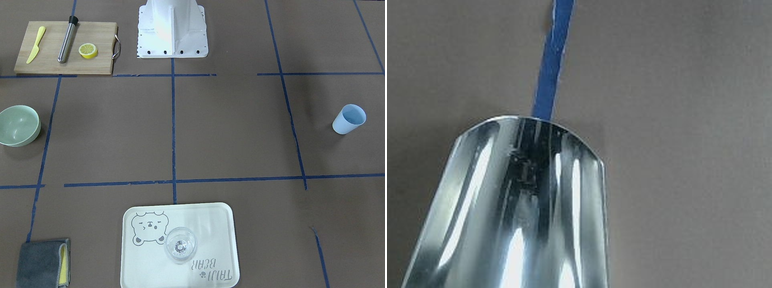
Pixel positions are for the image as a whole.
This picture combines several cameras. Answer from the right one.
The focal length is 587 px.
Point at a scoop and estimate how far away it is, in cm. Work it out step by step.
Location: (508, 282)
Edge pixels: (407, 268), (607, 268)
Span in the image = 607 - 407 = 200 px
True span ≈ 9.4 cm
Depth = focal length · true span / span in the image = 587 · 9.4 / 200 = 27.6 cm
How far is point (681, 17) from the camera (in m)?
0.295
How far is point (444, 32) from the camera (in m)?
0.293
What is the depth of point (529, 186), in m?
0.281
